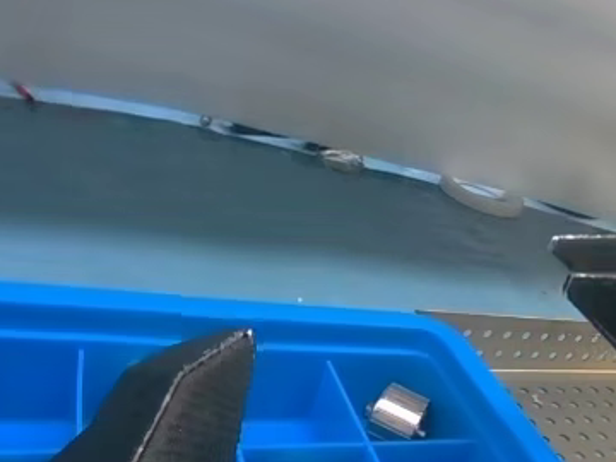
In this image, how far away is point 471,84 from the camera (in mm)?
674

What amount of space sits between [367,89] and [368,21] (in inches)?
2.52

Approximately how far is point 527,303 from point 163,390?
470 mm

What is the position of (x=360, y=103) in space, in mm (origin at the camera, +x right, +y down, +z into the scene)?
(52, -124, 671)

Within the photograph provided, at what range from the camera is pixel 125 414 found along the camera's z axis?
0.077 metres

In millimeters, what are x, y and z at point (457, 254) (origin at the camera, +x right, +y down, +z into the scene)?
(128, 20, 565)

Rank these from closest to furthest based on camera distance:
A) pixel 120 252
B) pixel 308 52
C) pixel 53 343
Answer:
pixel 53 343 → pixel 120 252 → pixel 308 52

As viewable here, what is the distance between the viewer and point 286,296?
1.380 ft

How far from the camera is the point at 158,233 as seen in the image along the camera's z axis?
1.496 ft

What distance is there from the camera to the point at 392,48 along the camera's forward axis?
2.128 ft

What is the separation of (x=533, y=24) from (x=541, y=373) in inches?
15.16

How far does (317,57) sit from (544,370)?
0.366m

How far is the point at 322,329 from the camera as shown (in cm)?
29.5

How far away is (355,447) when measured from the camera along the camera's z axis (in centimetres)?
25.3

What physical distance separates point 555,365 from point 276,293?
18.7cm

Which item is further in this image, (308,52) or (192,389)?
(308,52)

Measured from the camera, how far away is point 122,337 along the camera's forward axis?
0.265 m

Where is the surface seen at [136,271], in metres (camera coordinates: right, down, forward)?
(-0.098, 0.024, 0.404)

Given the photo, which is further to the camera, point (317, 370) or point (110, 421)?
point (317, 370)

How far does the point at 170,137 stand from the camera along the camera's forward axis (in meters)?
0.633

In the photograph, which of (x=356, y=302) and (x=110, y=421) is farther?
(x=356, y=302)

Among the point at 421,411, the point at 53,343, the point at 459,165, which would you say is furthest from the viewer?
the point at 459,165

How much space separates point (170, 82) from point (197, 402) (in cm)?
58.1
